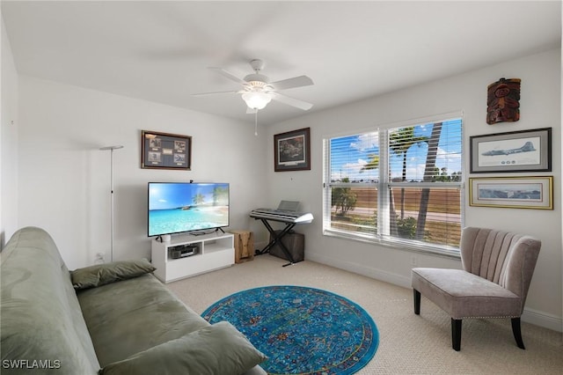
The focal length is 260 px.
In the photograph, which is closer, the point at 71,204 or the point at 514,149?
the point at 514,149

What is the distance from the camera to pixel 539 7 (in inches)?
69.2

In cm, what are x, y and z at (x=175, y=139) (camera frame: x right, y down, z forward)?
(-160, -72, 394)

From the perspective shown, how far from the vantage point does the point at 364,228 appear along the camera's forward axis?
375 cm

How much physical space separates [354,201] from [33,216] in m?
3.97

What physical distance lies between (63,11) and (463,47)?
3117 mm

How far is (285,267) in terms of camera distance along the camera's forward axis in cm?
403

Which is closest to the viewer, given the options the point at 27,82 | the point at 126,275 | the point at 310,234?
the point at 126,275

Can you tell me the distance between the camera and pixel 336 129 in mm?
4012

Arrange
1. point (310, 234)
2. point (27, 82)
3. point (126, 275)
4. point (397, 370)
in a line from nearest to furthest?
point (397, 370), point (126, 275), point (27, 82), point (310, 234)

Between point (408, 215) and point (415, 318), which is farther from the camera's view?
point (408, 215)

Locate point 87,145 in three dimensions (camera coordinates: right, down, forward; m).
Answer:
(-2.41, -0.52, 3.23)

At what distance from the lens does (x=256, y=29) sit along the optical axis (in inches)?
78.3

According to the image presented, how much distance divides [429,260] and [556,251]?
106 cm

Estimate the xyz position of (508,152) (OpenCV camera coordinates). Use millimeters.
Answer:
(2184, -334, 2500)

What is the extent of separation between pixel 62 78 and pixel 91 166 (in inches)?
40.1

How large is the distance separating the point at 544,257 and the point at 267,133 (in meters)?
4.23

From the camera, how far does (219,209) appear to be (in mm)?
4145

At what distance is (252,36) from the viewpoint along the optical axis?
208cm

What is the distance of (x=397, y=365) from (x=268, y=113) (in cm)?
369

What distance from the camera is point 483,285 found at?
2.12m

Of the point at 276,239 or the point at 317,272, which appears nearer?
the point at 317,272

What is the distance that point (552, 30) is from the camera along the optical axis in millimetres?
2023
